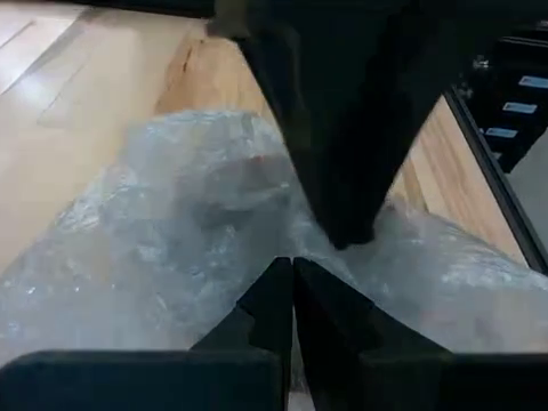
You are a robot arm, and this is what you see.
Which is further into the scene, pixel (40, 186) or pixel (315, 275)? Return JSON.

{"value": "pixel (40, 186)"}

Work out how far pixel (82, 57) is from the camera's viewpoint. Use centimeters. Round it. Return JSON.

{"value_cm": 38}

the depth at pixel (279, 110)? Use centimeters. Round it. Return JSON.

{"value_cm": 11}

